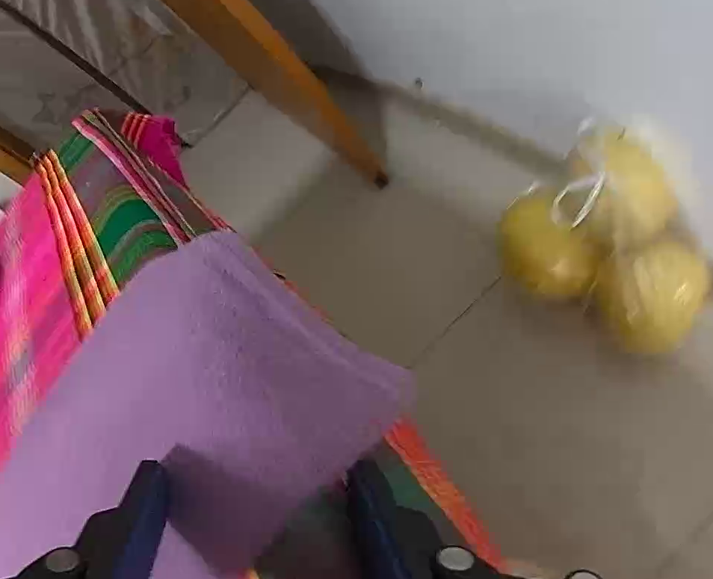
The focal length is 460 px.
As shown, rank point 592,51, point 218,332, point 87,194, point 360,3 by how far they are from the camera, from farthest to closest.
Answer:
point 360,3, point 592,51, point 87,194, point 218,332

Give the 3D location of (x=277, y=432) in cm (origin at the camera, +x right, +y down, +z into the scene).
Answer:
(-1.9, 3.5, 10.7)

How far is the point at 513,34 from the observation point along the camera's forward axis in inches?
25.45

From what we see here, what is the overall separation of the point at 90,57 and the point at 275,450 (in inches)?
73.99

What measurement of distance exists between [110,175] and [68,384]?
15.8cm

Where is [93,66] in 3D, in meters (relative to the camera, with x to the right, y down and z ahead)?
(-0.953, -0.920, 1.420)

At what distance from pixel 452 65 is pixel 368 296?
21.54 inches

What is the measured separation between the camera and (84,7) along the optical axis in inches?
50.12

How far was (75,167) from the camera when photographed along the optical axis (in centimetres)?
32.2

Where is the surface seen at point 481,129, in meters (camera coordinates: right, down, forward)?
(0.320, -0.394, 1.058)

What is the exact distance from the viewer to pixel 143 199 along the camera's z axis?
0.715 feet

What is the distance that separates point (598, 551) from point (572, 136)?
688 mm

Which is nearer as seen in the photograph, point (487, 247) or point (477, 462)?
point (477, 462)

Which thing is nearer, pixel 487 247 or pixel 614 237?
pixel 614 237

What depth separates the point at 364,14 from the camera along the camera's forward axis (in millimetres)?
952

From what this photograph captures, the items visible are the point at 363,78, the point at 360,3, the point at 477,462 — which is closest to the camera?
the point at 477,462

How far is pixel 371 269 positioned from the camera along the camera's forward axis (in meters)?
1.04

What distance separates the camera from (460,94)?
0.97 meters

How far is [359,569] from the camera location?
87 millimetres

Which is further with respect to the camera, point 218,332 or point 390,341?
point 390,341

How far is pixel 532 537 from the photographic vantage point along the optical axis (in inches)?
24.56

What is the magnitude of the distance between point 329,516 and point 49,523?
0.355 feet

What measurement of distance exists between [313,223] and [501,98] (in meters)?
0.60
